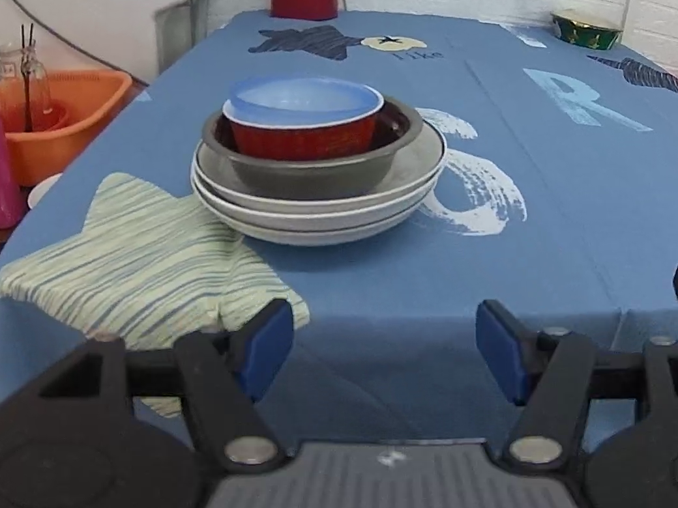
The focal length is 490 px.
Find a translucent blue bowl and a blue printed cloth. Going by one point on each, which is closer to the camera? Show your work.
Translucent blue bowl: pixel (342, 97), depth ~ 32.3 cm
Blue printed cloth: pixel (589, 173), depth ~ 43.2 cm
Depths: 32.3 < 43.2
Answer: translucent blue bowl
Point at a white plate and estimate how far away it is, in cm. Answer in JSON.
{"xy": [414, 165], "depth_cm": 30.4}
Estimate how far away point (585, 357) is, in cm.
8.9
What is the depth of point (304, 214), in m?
0.270
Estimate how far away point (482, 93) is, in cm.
59.4
